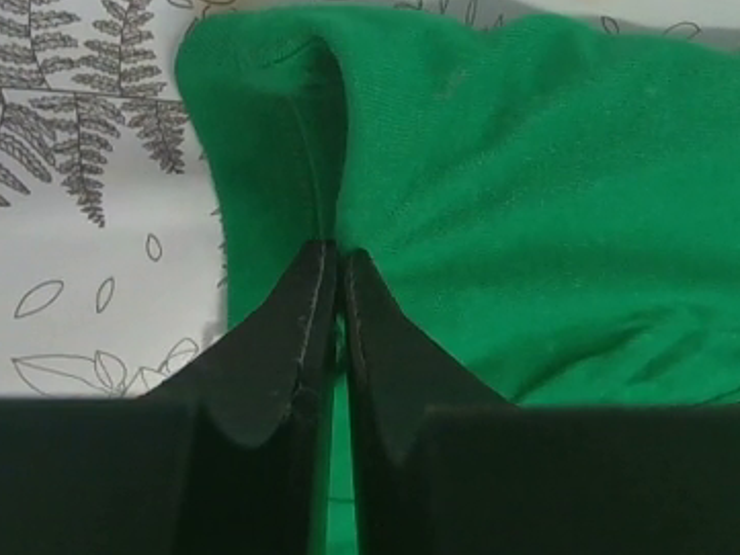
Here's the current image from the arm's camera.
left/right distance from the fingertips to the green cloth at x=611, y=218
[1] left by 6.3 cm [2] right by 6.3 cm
2
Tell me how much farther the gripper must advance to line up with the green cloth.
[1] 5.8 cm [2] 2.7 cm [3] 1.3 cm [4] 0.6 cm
2
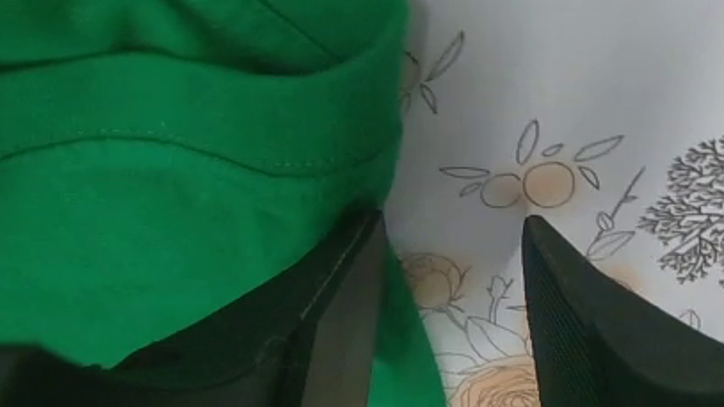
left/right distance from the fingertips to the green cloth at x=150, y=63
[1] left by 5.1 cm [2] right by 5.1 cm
1
